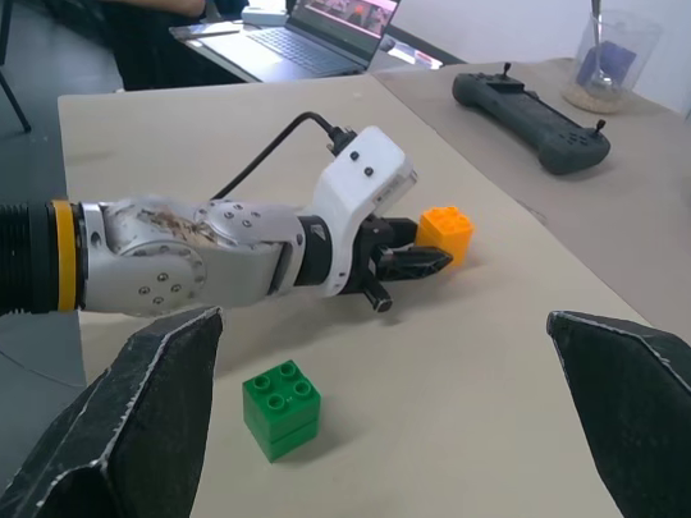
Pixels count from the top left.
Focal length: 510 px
### Can you tell if point column 284, row 476 is closer to the camera than point column 497, row 183? Answer yes or no.
yes

### Depth estimate for point column 252, row 53, please.
109.7cm

### How far is point column 234, row 230 from where the picture was taken?
27.5cm

### Where along the depth axis is point column 504, row 195, counting from the camera?
50.8cm

### Can you measure point column 497, row 183 to point column 543, row 163?
7.6cm

### Is point column 376, row 338 farther from the camera than point column 543, row 163, or is it the other way around?
point column 543, row 163

